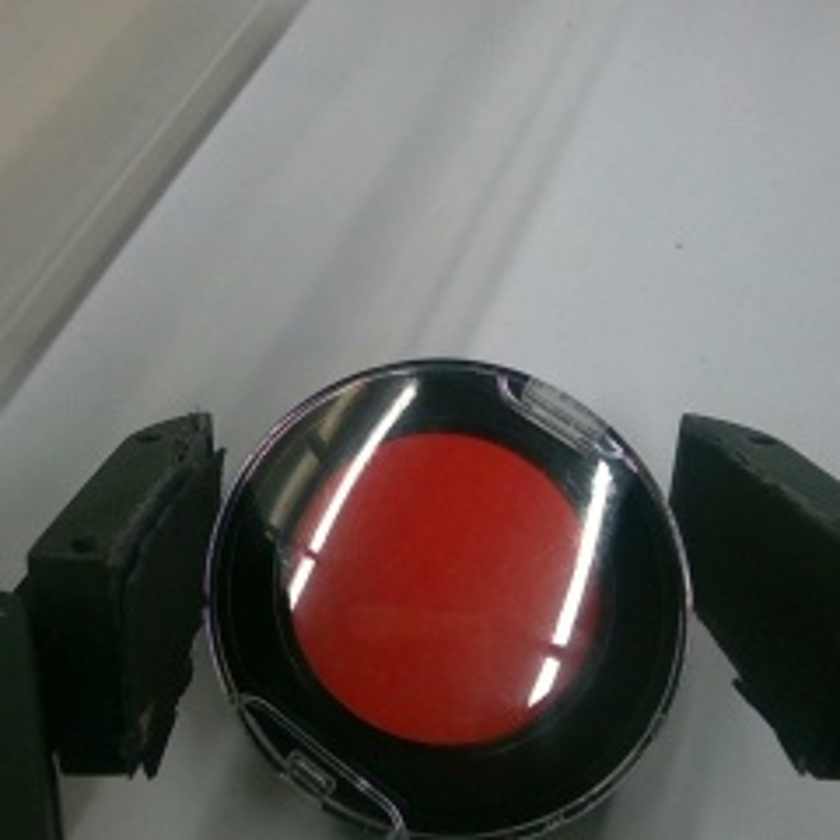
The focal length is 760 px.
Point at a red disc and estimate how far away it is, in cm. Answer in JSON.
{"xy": [442, 593], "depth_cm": 8.2}
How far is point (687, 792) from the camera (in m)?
0.10
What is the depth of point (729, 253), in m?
0.14
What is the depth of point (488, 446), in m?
0.09
